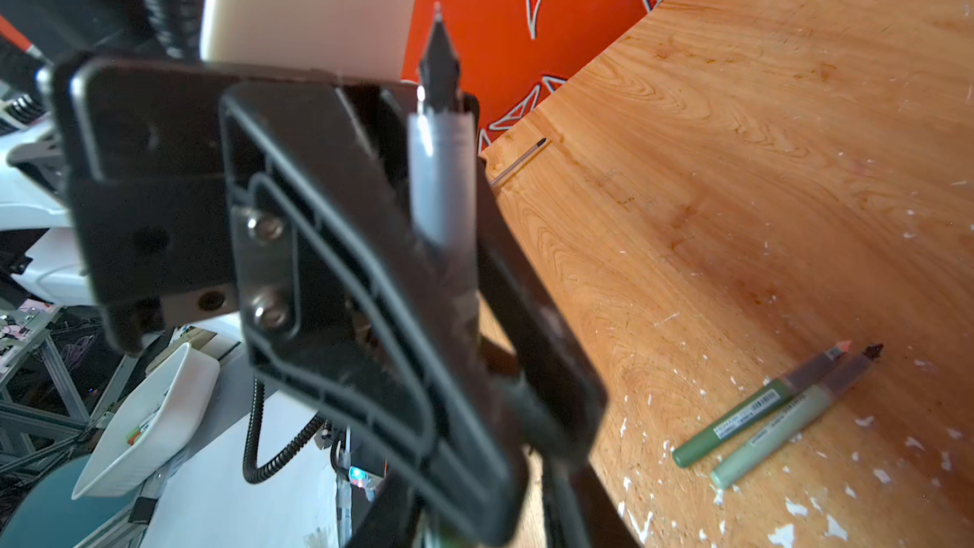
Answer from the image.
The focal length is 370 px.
Q1. Side of the green pen at pixel (788,386) with respect to the end effector: left or right? Tell me briefly.
A1. Right!

Q2. Tell me the along-axis distance from the gripper's tips to the green pen at pixel (788,386). Tell me briefly.
A2. 0.097 meters ahead.

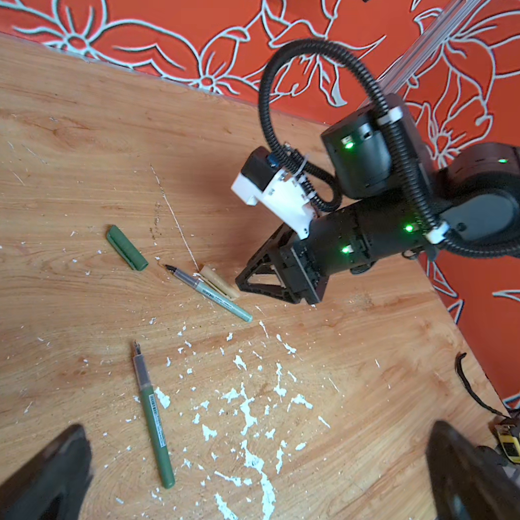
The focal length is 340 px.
Q3. Side of the dark green pen at pixel (150,407) with respect to the end effector: left or right? Tell me briefly.
A3. Left!

Q4. Tell me the along-axis distance from the gripper's tips to the dark green pen at pixel (150,407). Tell me briefly.
A4. 0.152 meters ahead.

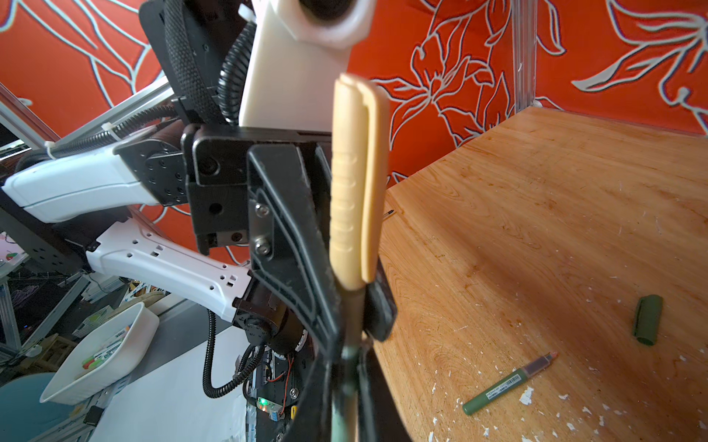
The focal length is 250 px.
Q5. Side of the green pen at pixel (520,375) with respect to the end effector: left or right? Tell me briefly.
A5. Right!

Q6. Tell me the along-axis distance from the gripper's tips to the green pen at pixel (520,375). Tell me briefly.
A6. 0.117 meters ahead.

